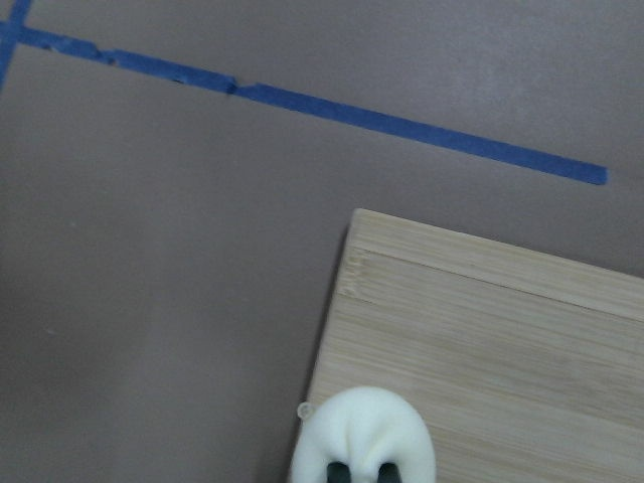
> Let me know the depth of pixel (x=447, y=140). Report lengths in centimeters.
23.8cm
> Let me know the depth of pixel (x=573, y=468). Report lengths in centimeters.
20.1cm
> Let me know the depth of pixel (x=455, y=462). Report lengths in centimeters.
20.3cm
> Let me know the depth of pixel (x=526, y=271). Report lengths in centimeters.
21.5cm
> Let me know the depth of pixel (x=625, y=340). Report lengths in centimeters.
20.8cm
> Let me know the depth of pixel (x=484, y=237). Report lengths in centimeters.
23.0cm
